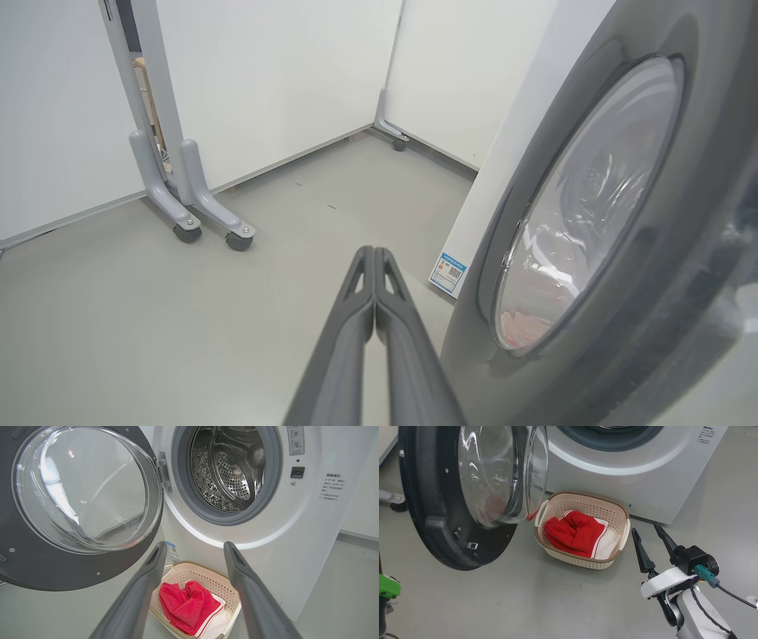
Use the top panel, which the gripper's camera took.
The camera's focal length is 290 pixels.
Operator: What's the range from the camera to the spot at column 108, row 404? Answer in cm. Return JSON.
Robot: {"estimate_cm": 36.5}
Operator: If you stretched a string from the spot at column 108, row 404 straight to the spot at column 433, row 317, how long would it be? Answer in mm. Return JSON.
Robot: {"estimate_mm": 539}
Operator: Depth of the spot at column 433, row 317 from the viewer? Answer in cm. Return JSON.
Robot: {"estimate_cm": 62.0}
